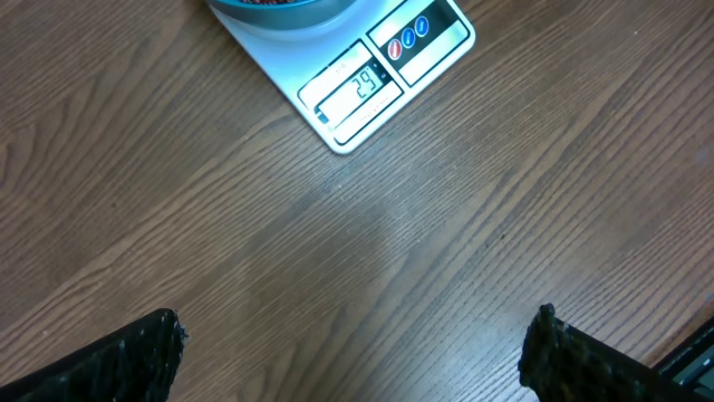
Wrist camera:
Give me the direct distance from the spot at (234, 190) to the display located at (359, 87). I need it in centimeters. 13.3
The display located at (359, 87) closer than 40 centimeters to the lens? Yes
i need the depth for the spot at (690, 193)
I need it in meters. 0.309
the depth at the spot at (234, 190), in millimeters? 303
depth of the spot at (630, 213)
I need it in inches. 12.1
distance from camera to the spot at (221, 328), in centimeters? 30.0
